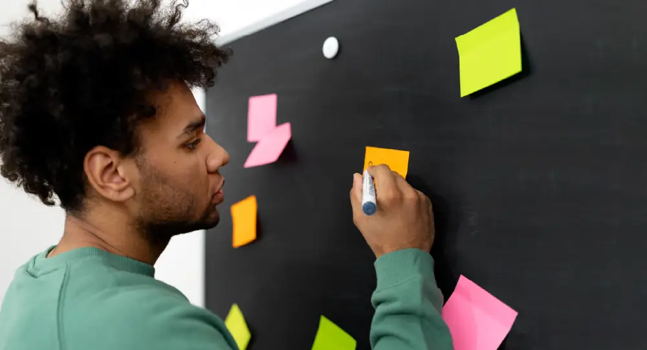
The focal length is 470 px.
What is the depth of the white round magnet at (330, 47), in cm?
83.5
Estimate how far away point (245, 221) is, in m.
1.041
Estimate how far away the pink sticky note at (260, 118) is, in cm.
99.3
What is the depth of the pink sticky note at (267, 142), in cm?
95.8
